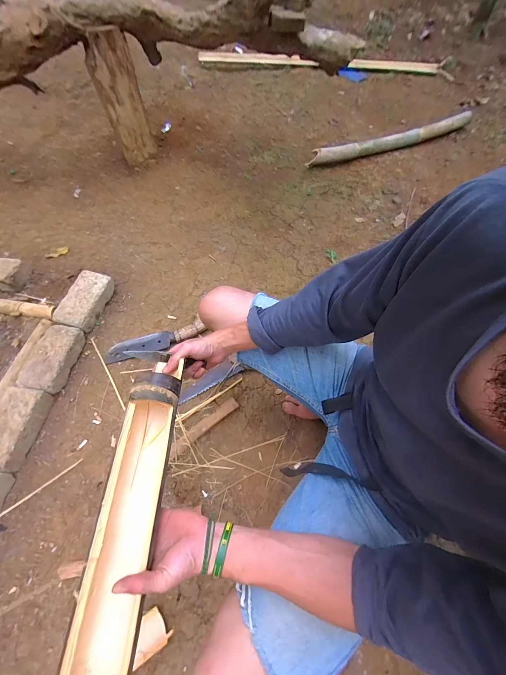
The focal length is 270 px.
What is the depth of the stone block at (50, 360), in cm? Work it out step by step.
Endpoints: (68, 326), (37, 390)
True span ≈ 22.0 cm
Span in the image = sqrt((68 - 37)^2 + (390 - 326)^2) = 71 px
Distance from the camera = focal length * true span / span in the image = 270 * 22.0 / 71 = 83.7 cm
